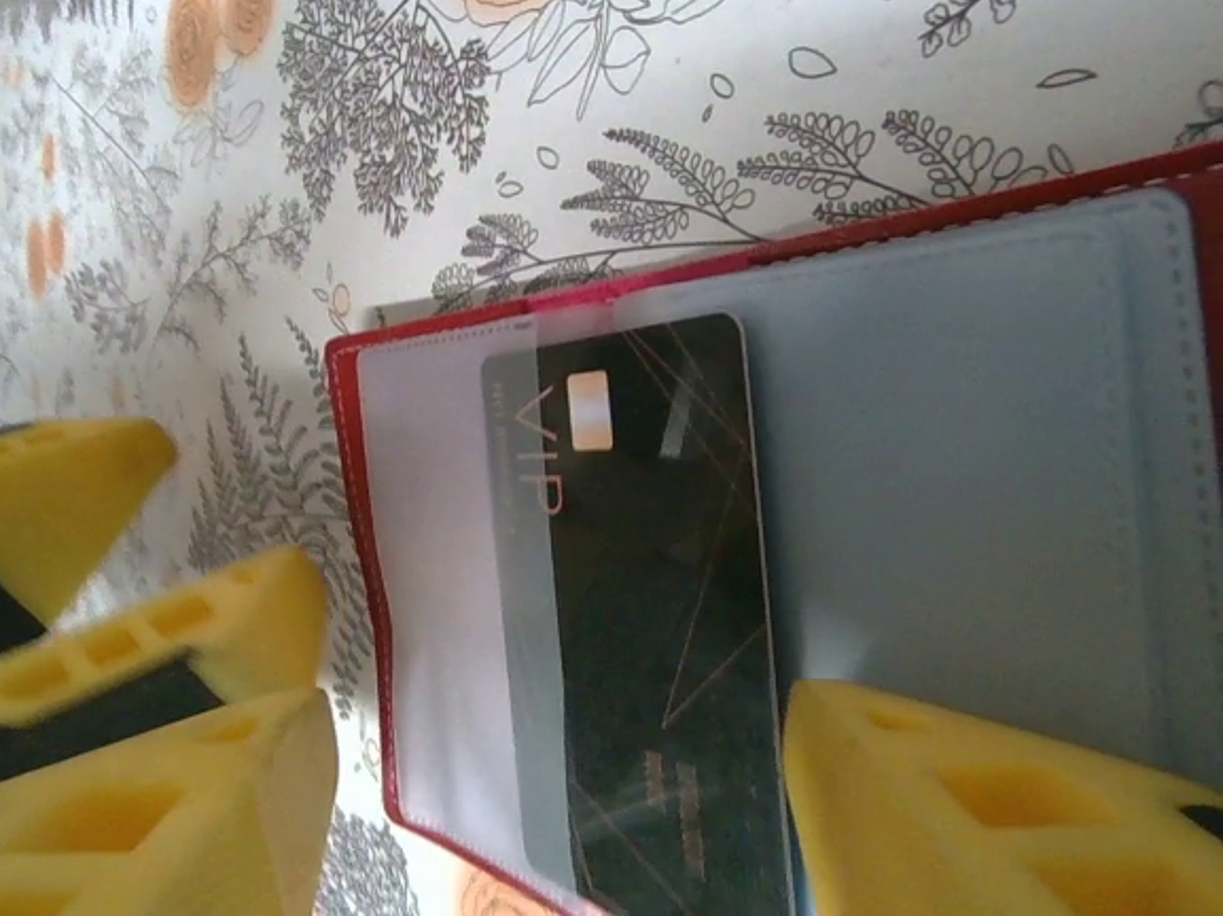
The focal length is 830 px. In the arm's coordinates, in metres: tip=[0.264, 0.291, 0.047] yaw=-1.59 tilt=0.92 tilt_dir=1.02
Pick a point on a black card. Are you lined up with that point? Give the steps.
Black card: at (626, 518)
Spot straight below the gripper: (700, 668)
Error right in the picture ≈ -0.012 m
Error up in the picture ≈ 0.019 m
Picture right, in the arm's axes = (cos(yaw), sin(yaw)) = (cos(-1.59), sin(-1.59)) = (-0.019, -1.000)
Picture up, in the arm's axes = (-sin(yaw), cos(yaw)) = (1.000, -0.019)
Move = error right · picture right + error up · picture up = -0.012 · (-0.019, -1.000) + 0.019 · (1.000, -0.019) = (0.019, 0.012) m
Target = tip + move = (0.264, 0.291) + (0.019, 0.012) = (0.283, 0.303) m
Distance to move = √(0.019² + 0.012²) = 0.022 m
Lined up (within 0.02 m)? 0.022 ≥ 0.02, so no
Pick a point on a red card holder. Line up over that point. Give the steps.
Red card holder: at (1192, 172)
Spot straight below the gripper: (700, 668)
Error right in the picture ≈ 0.053 m
Error up in the picture ≈ 0.056 m
Picture right, in the arm's axes = (cos(yaw), sin(yaw)) = (cos(-1.59), sin(-1.59)) = (-0.019, -1.000)
Picture up, in the arm's axes = (-sin(yaw), cos(yaw)) = (1.000, -0.019)
Move = error right · picture right + error up · picture up = 0.053 · (-0.019, -1.000) + 0.056 · (1.000, -0.019) = (0.055, -0.054) m
Target = tip + move = (0.264, 0.291) + (0.055, -0.054) = (0.319, 0.237) m
Distance to move = √(0.055² + (-0.054)²) = 0.077 m
Already lined up (within 0.02 m)? 0.077 ≥ 0.02, so no
